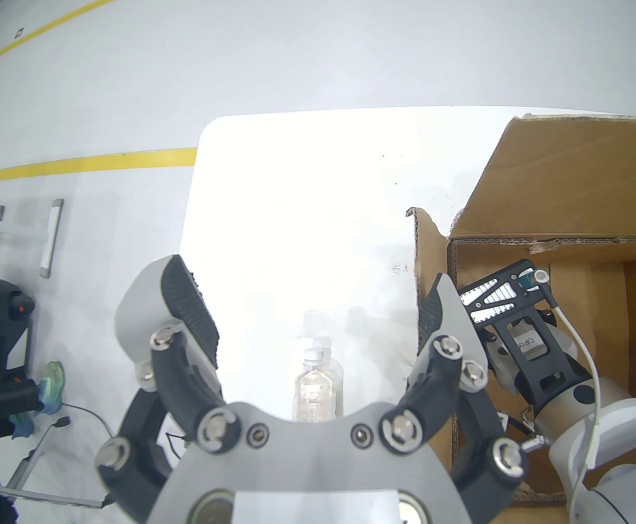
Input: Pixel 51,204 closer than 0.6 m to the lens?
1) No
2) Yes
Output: 1)
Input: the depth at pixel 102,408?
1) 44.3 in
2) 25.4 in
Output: 1)
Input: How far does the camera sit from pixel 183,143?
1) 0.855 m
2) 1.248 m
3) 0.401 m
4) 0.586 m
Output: 2)
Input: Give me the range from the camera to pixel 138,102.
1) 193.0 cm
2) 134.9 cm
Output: 2)
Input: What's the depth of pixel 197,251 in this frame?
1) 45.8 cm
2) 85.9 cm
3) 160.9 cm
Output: 1)
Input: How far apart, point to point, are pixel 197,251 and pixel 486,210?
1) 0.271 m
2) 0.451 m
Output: 2)
